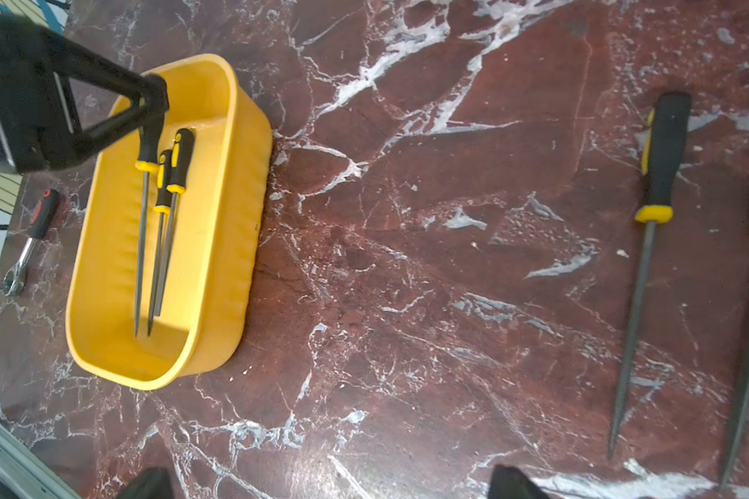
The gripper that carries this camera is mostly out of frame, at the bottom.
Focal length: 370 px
| the yellow storage box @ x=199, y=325 side relative to gripper (left/right) | Left |
| tool tip to the yellow storage box along axis | 0.148 meters |
